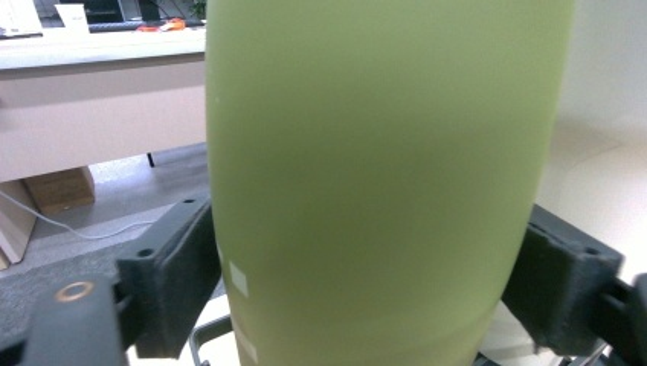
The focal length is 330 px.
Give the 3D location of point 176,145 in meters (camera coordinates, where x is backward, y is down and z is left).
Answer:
(-1.343, -0.153, 0.598)

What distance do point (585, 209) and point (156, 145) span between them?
142.2 centimetres

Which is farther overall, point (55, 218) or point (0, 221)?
point (55, 218)

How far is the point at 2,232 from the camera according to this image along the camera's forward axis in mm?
1171

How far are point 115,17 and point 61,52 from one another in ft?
9.140

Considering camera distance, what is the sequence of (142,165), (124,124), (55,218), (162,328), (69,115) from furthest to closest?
(142,165) > (55,218) > (124,124) > (69,115) > (162,328)

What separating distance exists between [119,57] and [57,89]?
0.223 m

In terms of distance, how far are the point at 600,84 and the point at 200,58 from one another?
1.309m

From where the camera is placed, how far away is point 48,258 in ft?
4.178

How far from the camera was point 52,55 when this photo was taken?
3.266ft

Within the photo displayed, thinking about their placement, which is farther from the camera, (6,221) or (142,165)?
(142,165)

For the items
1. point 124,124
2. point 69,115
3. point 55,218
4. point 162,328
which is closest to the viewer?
point 162,328

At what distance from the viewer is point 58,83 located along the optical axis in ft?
3.449

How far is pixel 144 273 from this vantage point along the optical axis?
6.4 cm

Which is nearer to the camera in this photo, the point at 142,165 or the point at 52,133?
the point at 52,133

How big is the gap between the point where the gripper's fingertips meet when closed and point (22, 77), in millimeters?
1325

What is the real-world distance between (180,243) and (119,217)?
1693mm

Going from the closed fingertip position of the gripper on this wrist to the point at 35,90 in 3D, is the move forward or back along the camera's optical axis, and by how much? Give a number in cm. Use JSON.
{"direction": "forward", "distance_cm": 92.1}

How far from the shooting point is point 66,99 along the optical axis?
3.557 ft

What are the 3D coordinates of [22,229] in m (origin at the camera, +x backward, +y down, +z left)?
(-1.303, 0.184, 1.194)

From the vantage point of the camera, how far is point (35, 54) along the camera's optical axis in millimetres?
976

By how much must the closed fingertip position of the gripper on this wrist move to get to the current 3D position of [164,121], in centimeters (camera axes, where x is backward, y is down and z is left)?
(-115.8, -24.6, 62.3)

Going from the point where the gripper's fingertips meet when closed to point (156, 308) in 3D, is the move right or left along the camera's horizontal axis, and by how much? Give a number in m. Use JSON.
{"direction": "left", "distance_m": 0.043}

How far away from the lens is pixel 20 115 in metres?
1.049

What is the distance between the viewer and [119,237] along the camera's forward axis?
1390 mm

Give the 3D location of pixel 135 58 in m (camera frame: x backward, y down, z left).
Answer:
(-1.107, -0.419, 0.634)

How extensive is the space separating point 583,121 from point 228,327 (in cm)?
15.8
